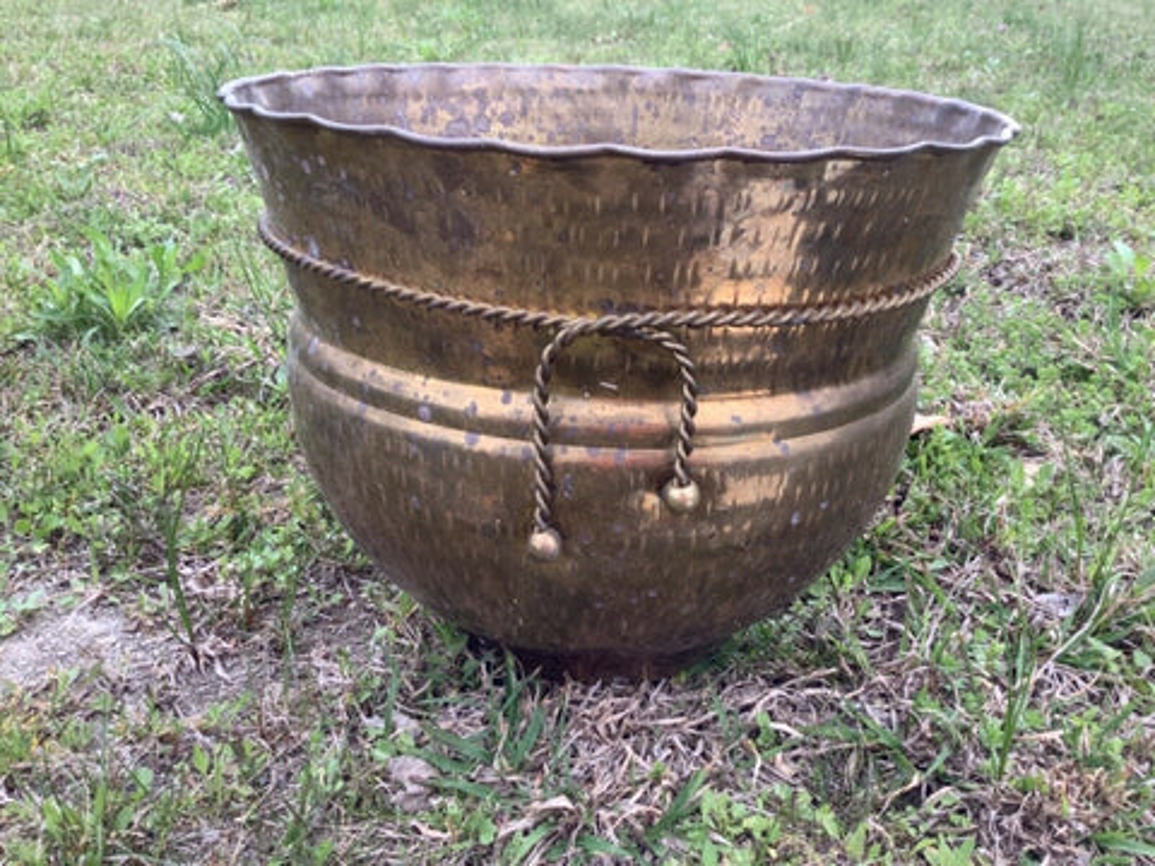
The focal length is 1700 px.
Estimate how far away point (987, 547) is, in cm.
97.9
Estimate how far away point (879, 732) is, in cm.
82.5
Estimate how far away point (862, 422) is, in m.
0.730
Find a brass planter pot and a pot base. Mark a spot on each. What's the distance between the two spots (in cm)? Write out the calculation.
Brass planter pot: pixel (605, 333), depth ~ 65.8 cm
Pot base: pixel (600, 662), depth ~ 82.8 cm
Difference in the image plane ~ 15.0 cm
Depth difference = 82.8 - 65.8 = 17.0 cm
Total distance = sqrt(difference in the image plane**2 + depth difference**2) = sqrt(15.0**2 + 17.0**2) = 22.7 cm
